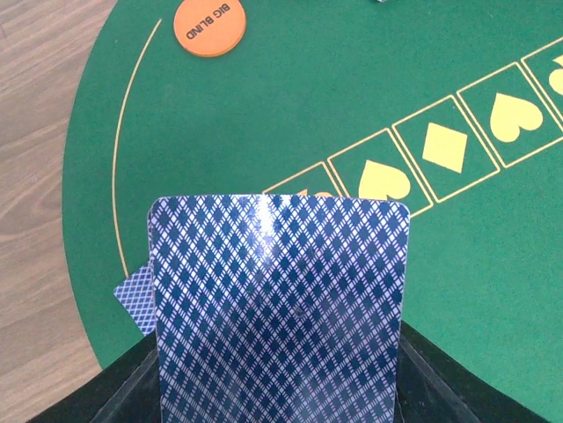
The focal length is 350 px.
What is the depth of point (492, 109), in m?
0.210
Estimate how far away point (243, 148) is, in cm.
21.9
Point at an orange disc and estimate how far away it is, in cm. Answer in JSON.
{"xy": [209, 28], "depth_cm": 22.8}
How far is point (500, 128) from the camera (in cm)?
20.8
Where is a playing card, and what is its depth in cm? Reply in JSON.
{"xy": [278, 288], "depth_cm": 7.8}
